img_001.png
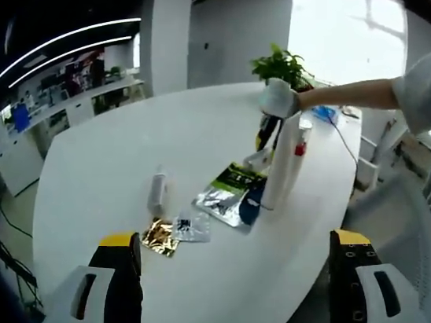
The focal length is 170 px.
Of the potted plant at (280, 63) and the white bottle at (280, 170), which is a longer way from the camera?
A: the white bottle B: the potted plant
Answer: B
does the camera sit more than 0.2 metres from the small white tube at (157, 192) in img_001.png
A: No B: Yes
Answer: B
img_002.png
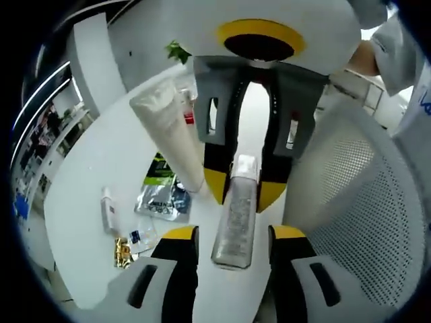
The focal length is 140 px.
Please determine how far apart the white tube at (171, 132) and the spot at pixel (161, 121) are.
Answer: 0.018 metres.
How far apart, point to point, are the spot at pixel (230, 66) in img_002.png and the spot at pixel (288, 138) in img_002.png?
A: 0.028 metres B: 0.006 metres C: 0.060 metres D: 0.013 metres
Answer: C
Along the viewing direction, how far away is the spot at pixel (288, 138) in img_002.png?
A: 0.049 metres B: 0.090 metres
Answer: B
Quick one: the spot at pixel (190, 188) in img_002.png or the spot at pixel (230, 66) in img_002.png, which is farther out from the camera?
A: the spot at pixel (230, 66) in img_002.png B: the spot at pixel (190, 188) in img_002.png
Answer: B
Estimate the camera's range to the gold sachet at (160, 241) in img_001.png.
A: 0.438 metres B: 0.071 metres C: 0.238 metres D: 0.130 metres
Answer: C
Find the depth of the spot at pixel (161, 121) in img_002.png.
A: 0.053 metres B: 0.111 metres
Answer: B
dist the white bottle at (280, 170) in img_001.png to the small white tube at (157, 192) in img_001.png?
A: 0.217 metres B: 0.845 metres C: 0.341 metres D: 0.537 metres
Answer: A
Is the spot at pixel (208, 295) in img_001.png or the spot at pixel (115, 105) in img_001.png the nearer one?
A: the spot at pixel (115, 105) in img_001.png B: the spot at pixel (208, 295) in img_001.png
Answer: B
